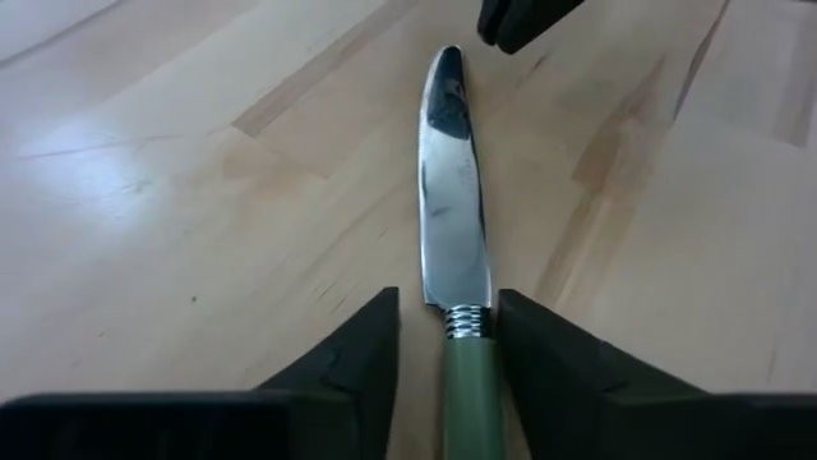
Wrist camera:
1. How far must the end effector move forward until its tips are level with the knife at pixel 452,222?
Around 15 millimetres.
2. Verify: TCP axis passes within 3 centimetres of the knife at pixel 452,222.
Yes.
